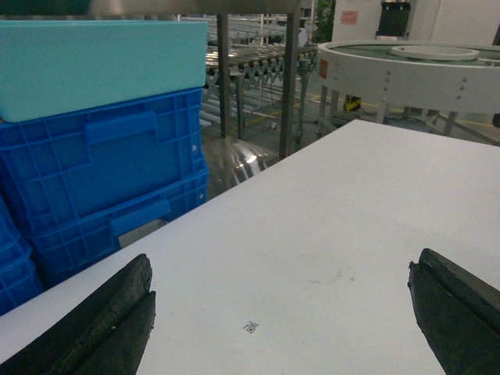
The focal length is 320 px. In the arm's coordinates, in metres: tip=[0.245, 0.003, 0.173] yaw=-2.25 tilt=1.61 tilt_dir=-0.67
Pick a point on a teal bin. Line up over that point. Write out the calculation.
Teal bin: pixel (63, 66)
Spot straight below the gripper: below the image
Error right in the image ≈ -0.245 m
Error up in the image ≈ 0.337 m
Image right, in the arm's axes = (cos(yaw), sin(yaw)) = (cos(-2.25), sin(-2.25)) = (-0.628, -0.778)
Image up, in the arm's axes = (-sin(yaw), cos(yaw)) = (0.778, -0.628)
Move = error right × image right + error up × image up = -0.245 × (-0.628, -0.778) + 0.337 × (0.778, -0.628) = (0.416, -0.021) m
New position = tip + move = (0.245, 0.003) + (0.416, -0.021) = (0.661, -0.018) m
Distance to move = √(0.416² + (-0.021)²) = 0.417 m
Lined up before the move (within 0.02 m)? 0.417 ≥ 0.02, so no
